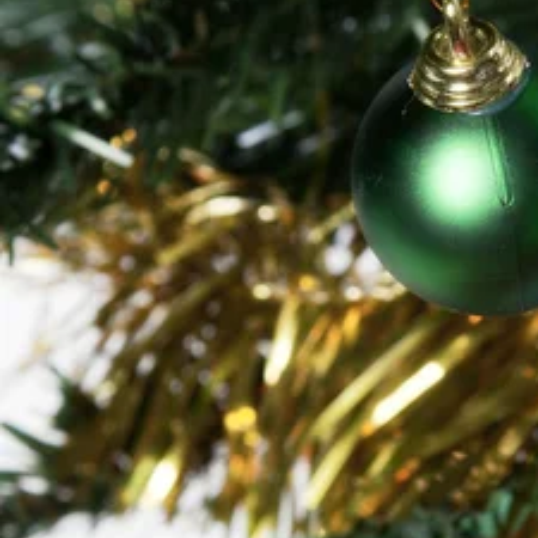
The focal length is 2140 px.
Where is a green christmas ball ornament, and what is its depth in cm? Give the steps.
Pixel: (491, 173)
Edge pixels: (448, 1), (532, 307)
Size in pixels = √((532 − 448)² + (307 − 1)²) = 317 px
True size ≈ 5.8 cm
Distance from the camera = focal length × true size ÷ size in pixels = 2140 × 5.8 ÷ 317 = 39.2 cm
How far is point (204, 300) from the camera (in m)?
0.56
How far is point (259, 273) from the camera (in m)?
0.55
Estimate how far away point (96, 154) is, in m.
0.49
